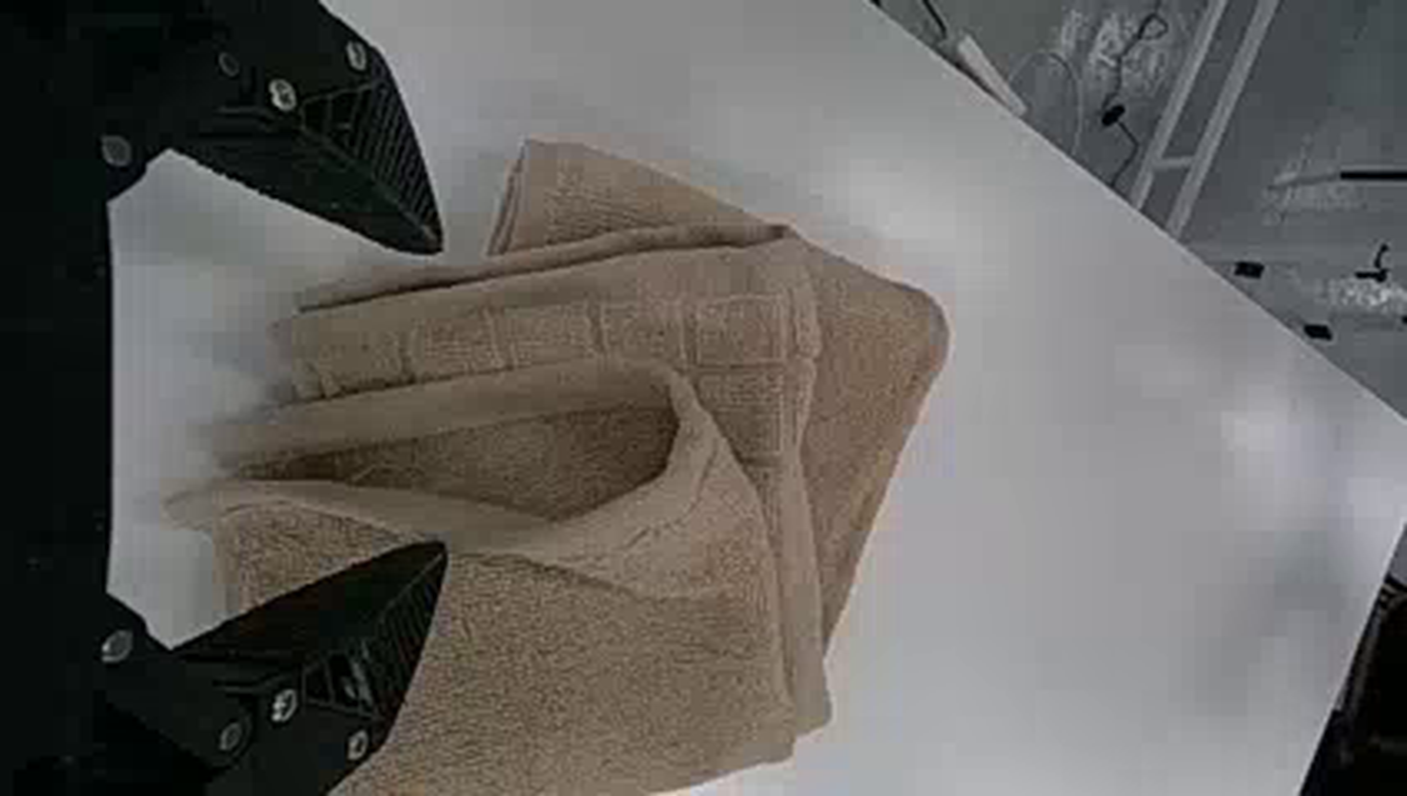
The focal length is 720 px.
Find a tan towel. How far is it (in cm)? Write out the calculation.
Position in the image: (645, 661)
Edge pixels: (275, 408), (848, 597)
Span in pixels = √((848 − 275)² + (597 − 408)²) = 603 px
Real span ≈ 22.6 cm
Depth = focal length × real span ÷ span in pixels = 720 × 22.6 ÷ 603 = 27.0 cm
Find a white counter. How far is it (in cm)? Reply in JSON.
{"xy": [1096, 499], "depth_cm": 39.9}
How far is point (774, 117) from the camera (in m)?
0.273
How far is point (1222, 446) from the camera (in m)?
0.445
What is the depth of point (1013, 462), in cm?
36.4
